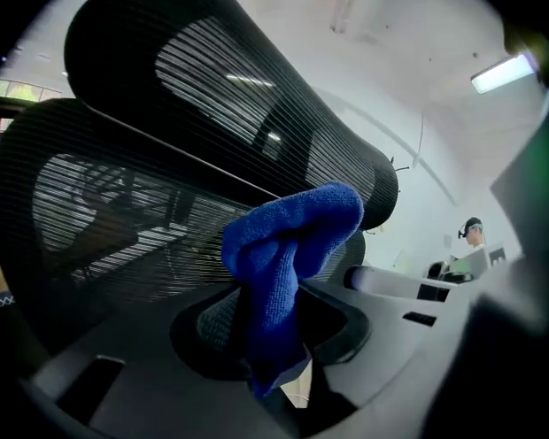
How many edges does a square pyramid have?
Eight edges
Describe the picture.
A wide-angle, tilted view shows a bunched blue cloth in front of black mesh panels, with white walls, a lit ceiling lamp and a person in dark headgear in the background.
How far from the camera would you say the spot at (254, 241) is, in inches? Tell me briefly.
The z-distance from the camera to the spot at (254, 241) is 3.3 in.
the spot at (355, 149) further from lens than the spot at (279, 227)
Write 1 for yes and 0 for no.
1
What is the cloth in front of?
The cloth is in front of a black mesh surface with rounded edges.
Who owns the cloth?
The photo can't tell us who owns the cloth.
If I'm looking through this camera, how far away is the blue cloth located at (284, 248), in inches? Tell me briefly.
The blue cloth located at (284, 248) is at a depth of 3.4 in.
